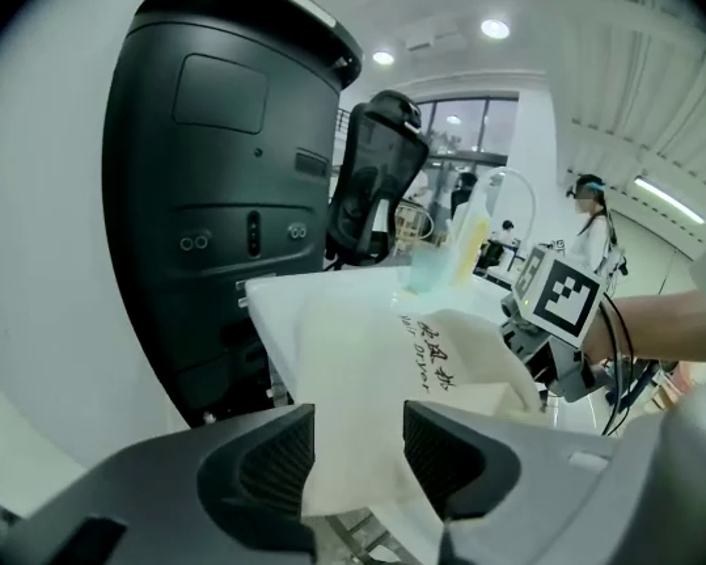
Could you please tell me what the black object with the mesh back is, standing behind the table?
An office chair.
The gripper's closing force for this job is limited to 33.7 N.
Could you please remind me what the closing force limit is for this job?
The closing force limit is 33.7 N.
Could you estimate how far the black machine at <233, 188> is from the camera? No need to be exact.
approximately 311mm
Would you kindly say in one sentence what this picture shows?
It shows a wide-angle view from a gripper working with a pale, labelled fabric item on a white table in a bright indoor space.
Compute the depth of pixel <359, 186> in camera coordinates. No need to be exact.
approximately 882mm
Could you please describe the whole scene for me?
A gripper with black-tipped jaws is at a white table, holding or reaching for a pale cloth bag with handwriting on it. A large black machine and a mesh-backed office chair stand behind the table, and an arm with a marker-covered device reaches in from the right. Several people can be seen in the bright, white-walled room beyond.
